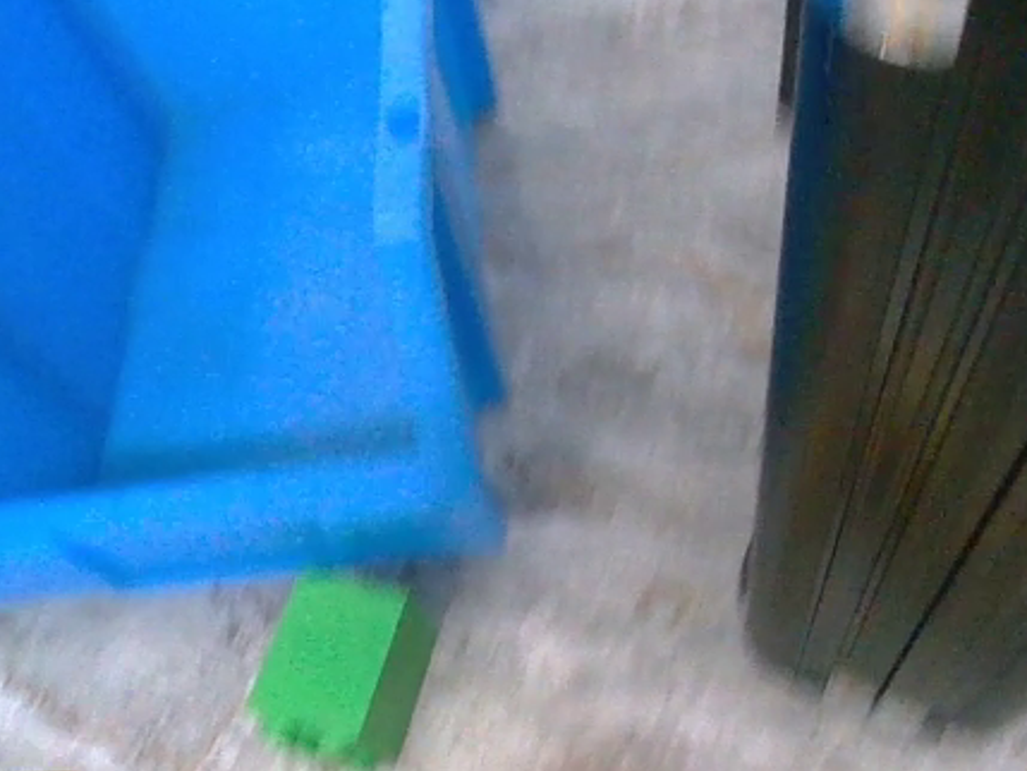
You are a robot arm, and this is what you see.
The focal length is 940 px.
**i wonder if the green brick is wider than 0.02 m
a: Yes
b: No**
a

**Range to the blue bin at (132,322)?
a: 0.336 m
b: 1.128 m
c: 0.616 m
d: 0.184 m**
a

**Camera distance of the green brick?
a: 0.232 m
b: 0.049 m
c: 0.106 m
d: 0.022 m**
a

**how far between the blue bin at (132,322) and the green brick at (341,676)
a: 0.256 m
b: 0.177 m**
b

